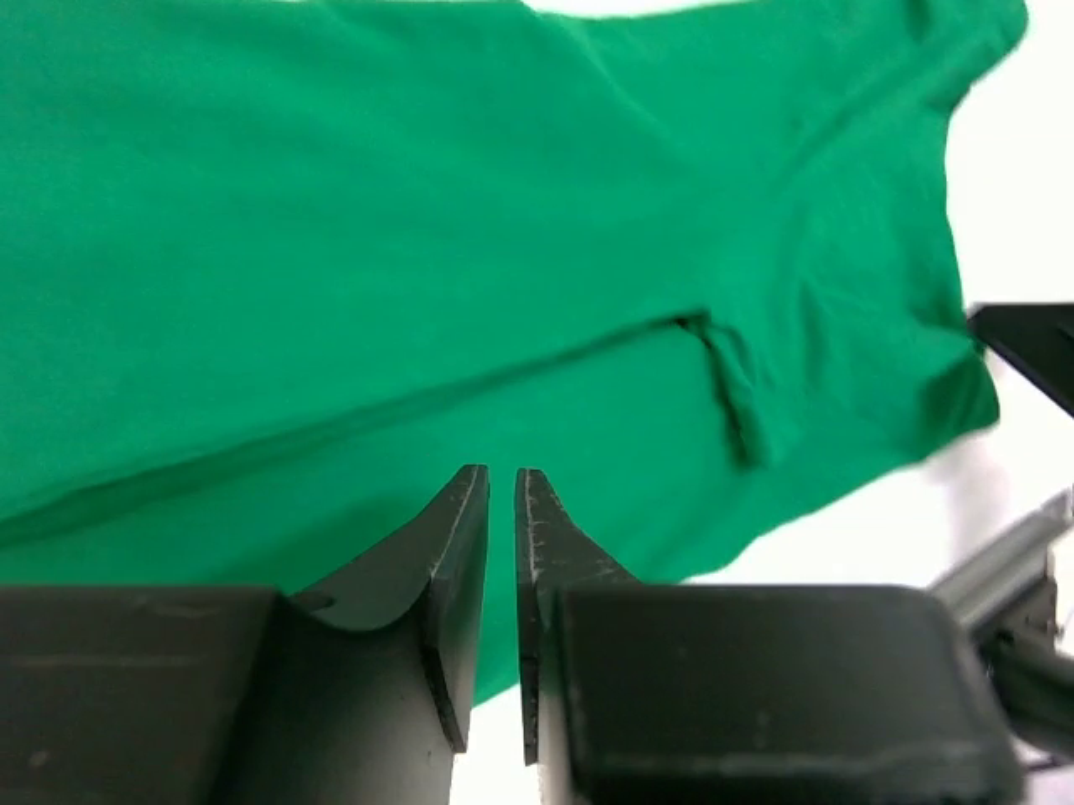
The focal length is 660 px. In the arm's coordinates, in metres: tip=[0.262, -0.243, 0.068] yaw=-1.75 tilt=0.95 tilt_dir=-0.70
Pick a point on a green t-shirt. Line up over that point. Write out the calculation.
Green t-shirt: at (338, 252)
Spot straight below the gripper: (405, 452)
Gap right in the image ≈ -0.018 m
Gap up in the image ≈ 0.056 m
Image right, in the arm's axes = (cos(yaw), sin(yaw)) = (cos(-1.75), sin(-1.75)) = (-0.178, -0.984)
Image up, in the arm's axes = (-sin(yaw), cos(yaw)) = (0.984, -0.178)
Move = gap right × image right + gap up × image up = -0.018 × (-0.178, -0.984) + 0.056 × (0.984, -0.178) = (0.058, 0.008) m
Target = tip + move = (0.262, -0.243) + (0.058, 0.008) = (0.320, -0.235) m
Distance to move = √(0.058² + 0.008²) = 0.059 m
Already lined up (within 0.02 m)? 0.059 ≥ 0.02, so no
